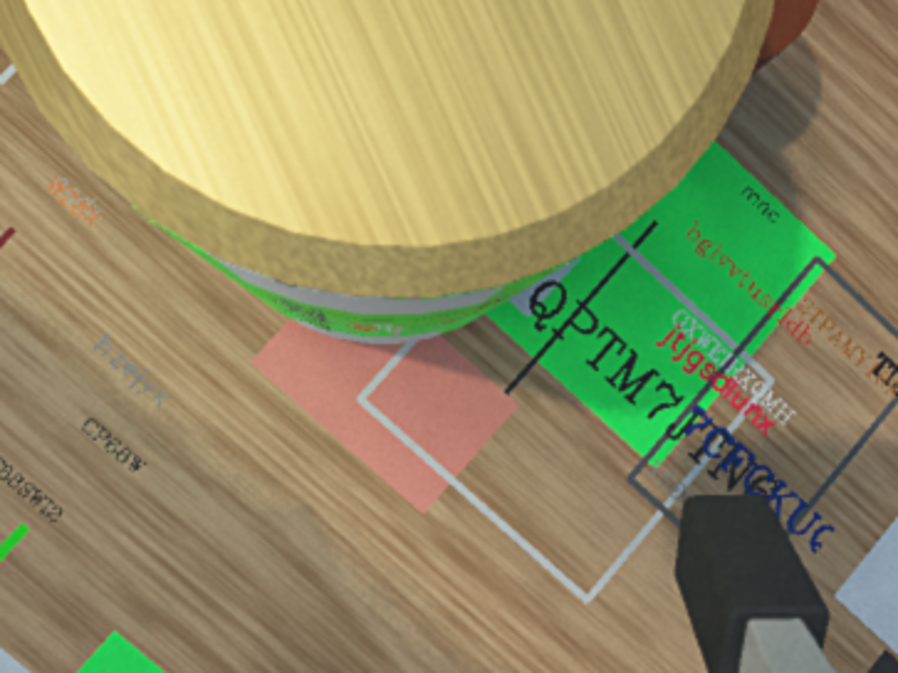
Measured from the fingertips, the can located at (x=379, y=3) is 2.3 in away.
